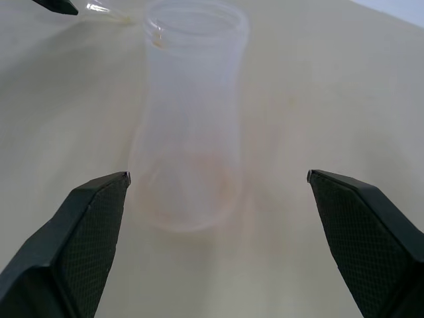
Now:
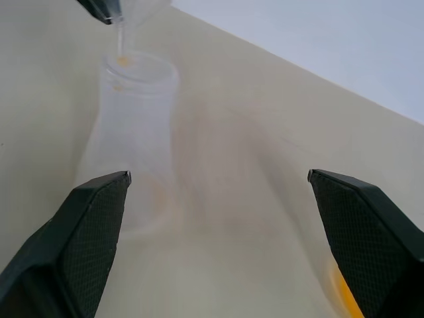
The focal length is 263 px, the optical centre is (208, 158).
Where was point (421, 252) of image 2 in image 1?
on the gripper
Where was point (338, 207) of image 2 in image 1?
on the gripper
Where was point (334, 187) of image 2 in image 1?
on the gripper
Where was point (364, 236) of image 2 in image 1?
on the gripper
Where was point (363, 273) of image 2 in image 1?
on the gripper
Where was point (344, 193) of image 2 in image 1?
on the gripper
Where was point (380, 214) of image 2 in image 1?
on the gripper
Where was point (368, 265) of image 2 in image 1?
on the gripper
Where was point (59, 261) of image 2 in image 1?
on the gripper
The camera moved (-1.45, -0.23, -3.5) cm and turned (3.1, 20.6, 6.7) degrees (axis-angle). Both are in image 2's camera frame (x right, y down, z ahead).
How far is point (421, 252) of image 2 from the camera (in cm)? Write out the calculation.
Same point in image 1: it moves with the camera, so can't triangulate
Depth ≈ 5.5 cm
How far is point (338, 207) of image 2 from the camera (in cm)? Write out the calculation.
Same point in image 1: it moves with the camera, so can't triangulate
Depth ≈ 7.9 cm
